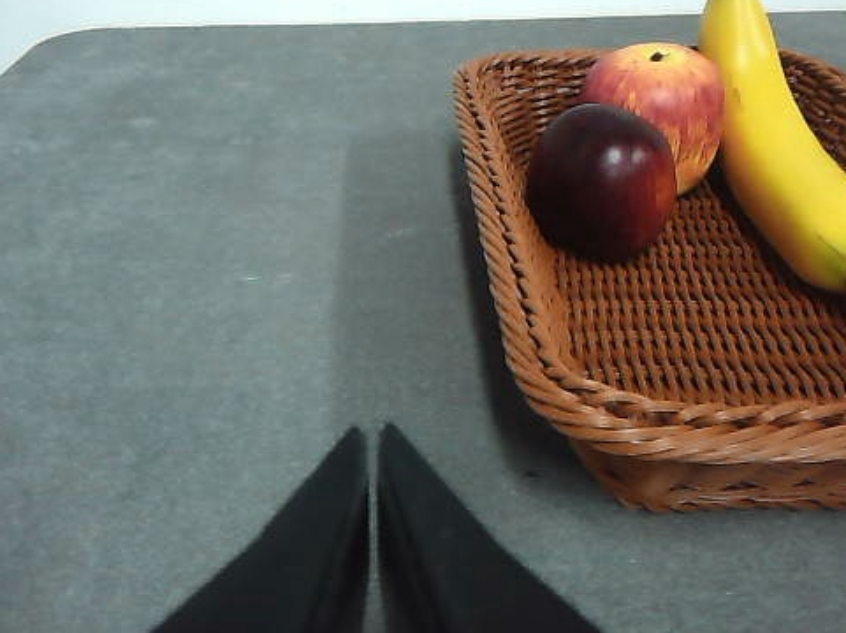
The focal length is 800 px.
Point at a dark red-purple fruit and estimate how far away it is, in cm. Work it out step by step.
Pixel: (600, 190)
Edges: (530, 158), (672, 205)
Size in the image = √((672 - 530)² + (205 - 158)²) = 150 px
Real size ≈ 6.2 cm
Distance = focal length · real size / size in the image = 800 · 6.2 / 150 = 33.1 cm
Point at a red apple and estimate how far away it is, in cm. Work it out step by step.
Pixel: (663, 81)
Edges: (615, 51), (717, 148)
Size in the image = √((717 - 615)² + (148 - 51)²) = 141 px
Real size ≈ 6.6 cm
Distance = focal length · real size / size in the image = 800 · 6.6 / 141 = 37.4 cm
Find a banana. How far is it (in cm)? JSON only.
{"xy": [815, 217], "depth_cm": 31.5}
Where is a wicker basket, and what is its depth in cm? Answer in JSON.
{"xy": [702, 378], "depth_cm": 29.0}
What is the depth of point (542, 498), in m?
0.259
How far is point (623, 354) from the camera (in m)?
0.302
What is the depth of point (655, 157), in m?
0.328
